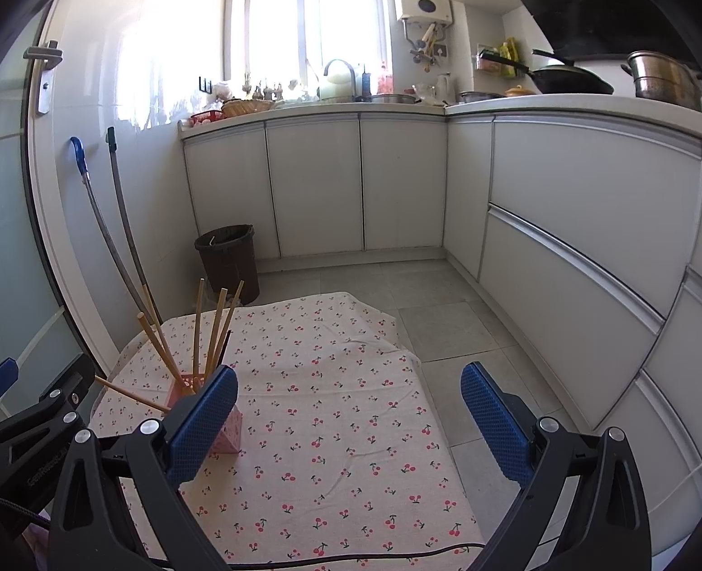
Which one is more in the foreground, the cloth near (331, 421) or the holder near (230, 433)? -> the holder
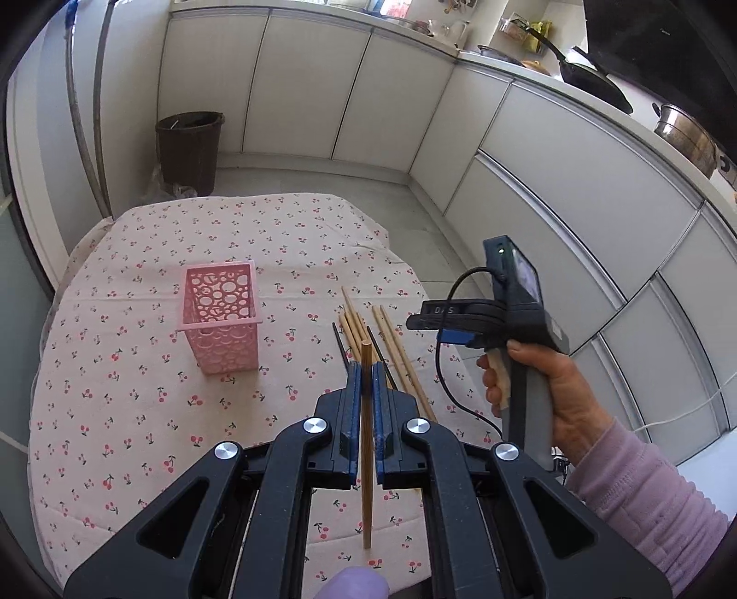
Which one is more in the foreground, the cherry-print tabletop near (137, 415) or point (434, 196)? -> the cherry-print tabletop near (137, 415)
